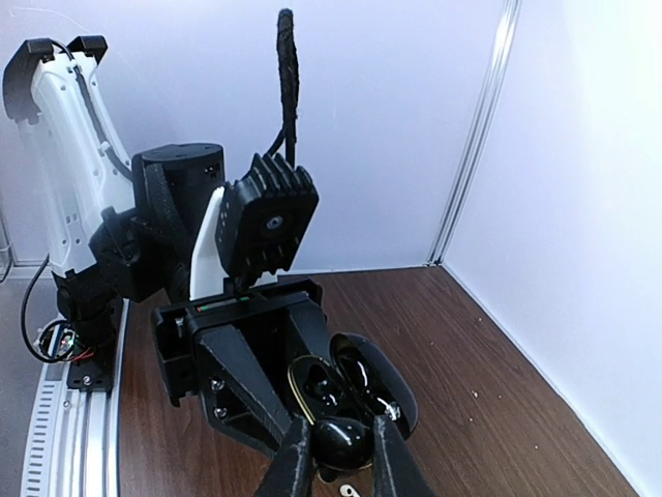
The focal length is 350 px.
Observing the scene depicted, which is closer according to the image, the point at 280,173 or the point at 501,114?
the point at 280,173

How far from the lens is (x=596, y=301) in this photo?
49.6 cm

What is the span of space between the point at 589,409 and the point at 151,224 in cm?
72.1

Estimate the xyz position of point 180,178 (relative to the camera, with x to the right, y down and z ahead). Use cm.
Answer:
(-9.7, -4.2, 20.2)

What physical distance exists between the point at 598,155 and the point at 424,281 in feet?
1.513

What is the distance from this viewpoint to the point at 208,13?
0.448 m

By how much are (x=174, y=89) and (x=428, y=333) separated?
0.619m

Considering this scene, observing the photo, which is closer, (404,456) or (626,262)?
(404,456)

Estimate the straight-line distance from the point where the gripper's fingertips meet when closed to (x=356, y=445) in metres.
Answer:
0.012

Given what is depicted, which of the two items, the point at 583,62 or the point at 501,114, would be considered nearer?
the point at 583,62

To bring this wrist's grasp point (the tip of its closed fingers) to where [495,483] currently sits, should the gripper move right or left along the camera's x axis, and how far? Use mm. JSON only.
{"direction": "right", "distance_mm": 216}

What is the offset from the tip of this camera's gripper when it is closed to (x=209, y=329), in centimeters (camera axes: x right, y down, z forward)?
(-6.0, -1.6, 6.1)

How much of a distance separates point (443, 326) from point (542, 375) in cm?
22.8

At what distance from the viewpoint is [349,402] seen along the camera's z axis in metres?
0.132

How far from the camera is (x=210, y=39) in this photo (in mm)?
474

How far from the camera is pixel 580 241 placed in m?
0.530

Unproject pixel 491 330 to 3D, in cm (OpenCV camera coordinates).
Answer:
(32.3, 17.4, 66.5)

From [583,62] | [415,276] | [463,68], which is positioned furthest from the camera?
[415,276]

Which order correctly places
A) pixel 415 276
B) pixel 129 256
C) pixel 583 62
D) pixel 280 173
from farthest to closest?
pixel 415 276, pixel 583 62, pixel 129 256, pixel 280 173

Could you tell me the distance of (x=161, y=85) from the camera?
484 mm

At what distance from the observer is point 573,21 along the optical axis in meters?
0.472

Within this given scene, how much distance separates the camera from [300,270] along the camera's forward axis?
788 millimetres

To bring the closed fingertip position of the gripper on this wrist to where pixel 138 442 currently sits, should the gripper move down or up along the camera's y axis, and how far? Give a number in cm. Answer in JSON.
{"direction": "down", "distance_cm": 18.3}

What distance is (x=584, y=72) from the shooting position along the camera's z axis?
479 mm

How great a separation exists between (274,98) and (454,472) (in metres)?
0.644

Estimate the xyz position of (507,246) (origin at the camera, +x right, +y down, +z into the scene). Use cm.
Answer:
(37.0, 0.1, 69.9)

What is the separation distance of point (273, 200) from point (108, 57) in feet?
1.743
